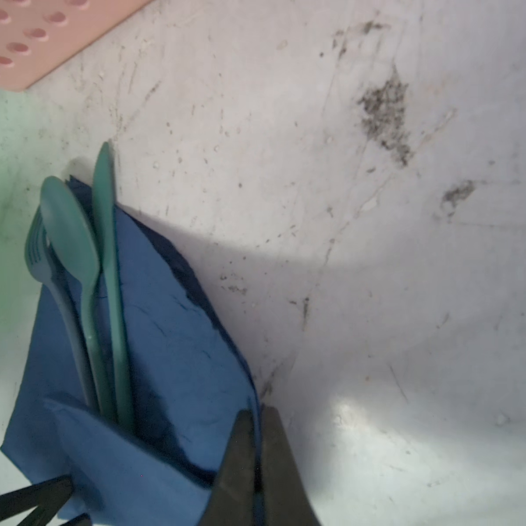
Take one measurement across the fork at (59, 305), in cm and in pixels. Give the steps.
Physical size ≈ 10.5 cm
Endpoints: (29, 228), (98, 406)
Apparent size = √((98 − 29)² + (406 − 228)²) = 191 px
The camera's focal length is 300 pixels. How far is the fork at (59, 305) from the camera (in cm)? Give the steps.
Depth = focal length × physical size / apparent size = 300 × 10.5 / 191 = 16.5 cm
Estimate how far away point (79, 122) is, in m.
0.164
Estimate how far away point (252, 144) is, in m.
0.122
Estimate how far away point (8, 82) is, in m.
0.167
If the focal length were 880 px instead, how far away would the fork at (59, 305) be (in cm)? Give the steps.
Depth = focal length × physical size / apparent size = 880 × 10.5 / 191 = 48.4 cm
